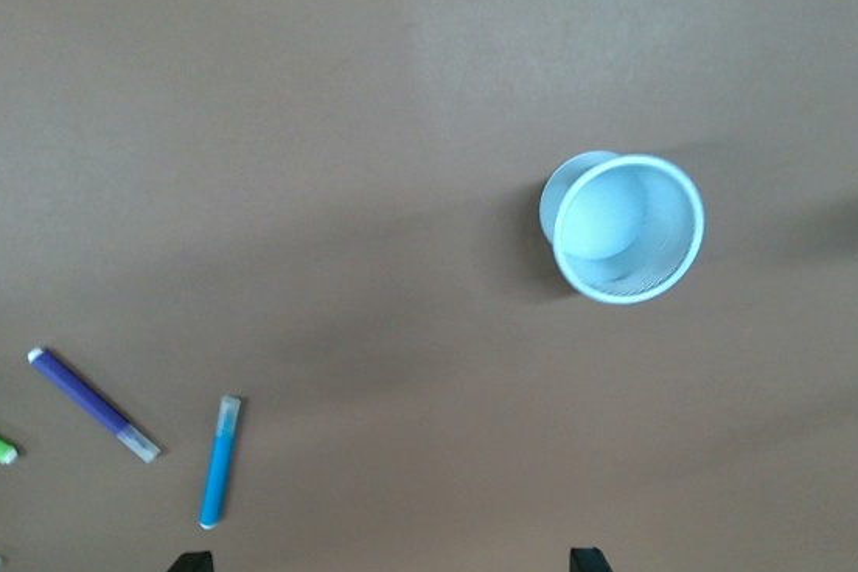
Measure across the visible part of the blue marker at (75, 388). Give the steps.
True size ~ 13.4 cm
Edges: (31, 350), (155, 456)
Size in pixels = sqrt((155 - 31)**2 + (456 - 350)**2) = 163 px
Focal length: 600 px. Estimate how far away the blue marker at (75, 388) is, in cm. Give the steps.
Distance = focal length * true size / size in pixels = 600 * 13.4 / 163 = 49.3 cm
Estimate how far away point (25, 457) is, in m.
0.543
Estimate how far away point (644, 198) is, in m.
0.435
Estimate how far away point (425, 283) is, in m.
0.475
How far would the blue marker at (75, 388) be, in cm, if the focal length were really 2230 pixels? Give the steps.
Distance = focal length * true size / size in pixels = 2230 * 13.4 / 163 = 183.3 cm
